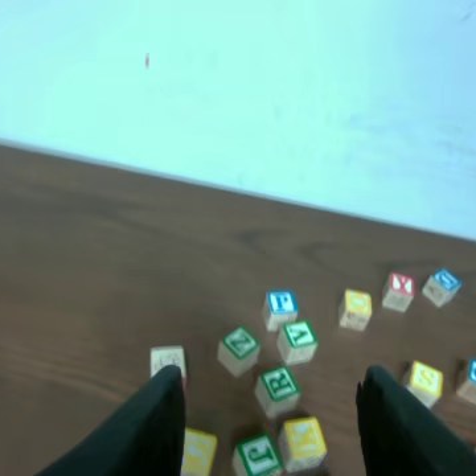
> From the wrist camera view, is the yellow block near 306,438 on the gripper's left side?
Nope
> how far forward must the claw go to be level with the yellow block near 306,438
0.178 meters
